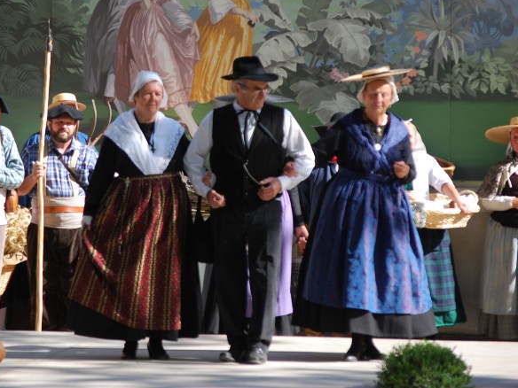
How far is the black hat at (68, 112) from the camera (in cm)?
2090.0
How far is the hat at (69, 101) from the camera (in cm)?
2240.0
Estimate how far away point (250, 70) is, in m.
18.527
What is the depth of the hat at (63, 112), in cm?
2090.0
